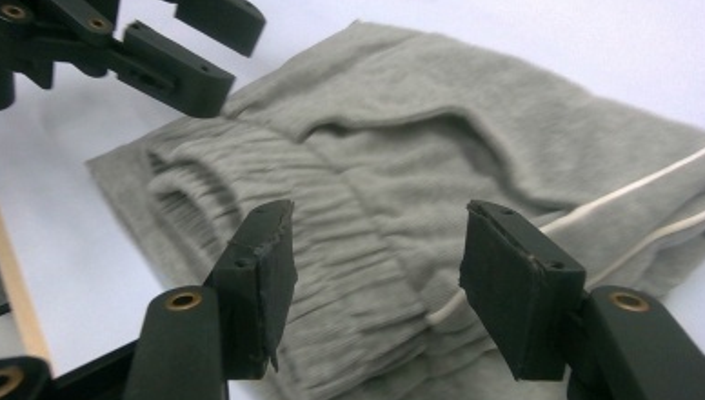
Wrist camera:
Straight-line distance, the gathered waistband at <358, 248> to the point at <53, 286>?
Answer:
About 5.4 inches
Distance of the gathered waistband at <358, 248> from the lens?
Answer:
About 5.4 inches
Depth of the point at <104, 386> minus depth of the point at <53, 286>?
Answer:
About -4.2 inches
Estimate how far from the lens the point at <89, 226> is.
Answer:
About 7.3 inches
